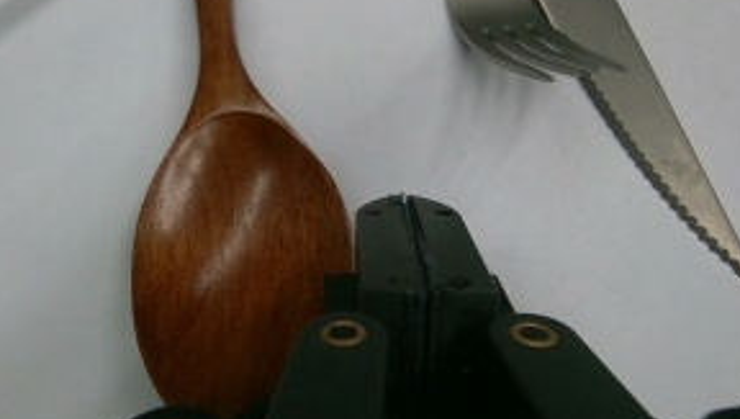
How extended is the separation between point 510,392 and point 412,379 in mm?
17

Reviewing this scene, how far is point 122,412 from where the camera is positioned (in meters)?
0.100

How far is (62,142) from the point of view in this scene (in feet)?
0.408

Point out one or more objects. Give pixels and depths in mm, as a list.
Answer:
- spoon bowl (240, 248): 94 mm
- fork (510, 16): 145 mm

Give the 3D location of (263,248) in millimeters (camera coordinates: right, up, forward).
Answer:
(-18, -7, 94)

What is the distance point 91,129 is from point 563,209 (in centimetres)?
10.9

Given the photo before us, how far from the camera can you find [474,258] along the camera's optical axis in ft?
0.277

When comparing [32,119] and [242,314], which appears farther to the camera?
[32,119]

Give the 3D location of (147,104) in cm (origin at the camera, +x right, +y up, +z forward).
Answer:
(-5.3, 2.5, 13.0)

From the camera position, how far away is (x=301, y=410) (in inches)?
2.26

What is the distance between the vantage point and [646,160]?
130 mm

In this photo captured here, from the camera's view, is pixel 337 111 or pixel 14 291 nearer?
pixel 14 291

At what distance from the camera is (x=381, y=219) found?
9.6cm

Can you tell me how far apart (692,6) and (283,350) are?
14.4cm

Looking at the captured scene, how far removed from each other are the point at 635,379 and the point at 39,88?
14.7 cm

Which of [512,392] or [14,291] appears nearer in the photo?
[512,392]

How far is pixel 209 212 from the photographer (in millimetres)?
95

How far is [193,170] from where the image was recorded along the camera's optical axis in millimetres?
97
